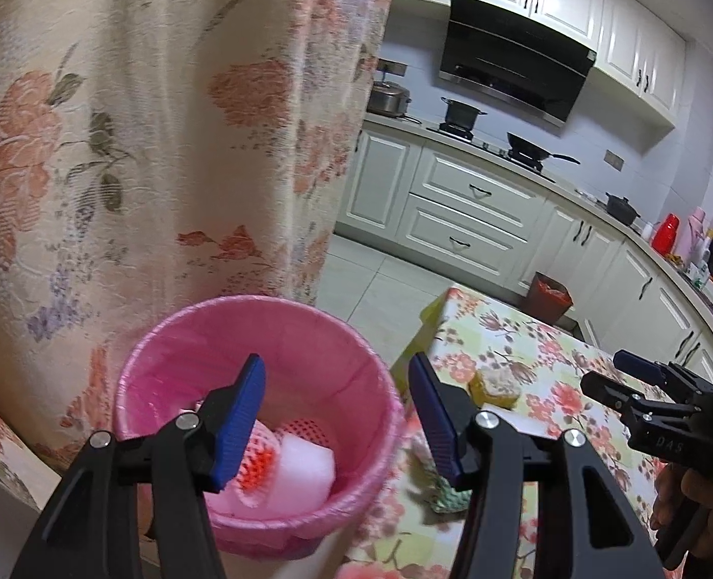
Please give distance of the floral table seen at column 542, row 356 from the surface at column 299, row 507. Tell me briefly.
0.462 m or so.
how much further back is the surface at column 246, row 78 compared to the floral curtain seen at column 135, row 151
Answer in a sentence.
It's 0.042 m farther away.
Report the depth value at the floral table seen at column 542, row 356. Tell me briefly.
Around 0.482 m.
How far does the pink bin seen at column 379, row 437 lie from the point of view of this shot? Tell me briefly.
0.239 m.
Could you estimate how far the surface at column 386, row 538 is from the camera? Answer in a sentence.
The depth is 0.216 m.
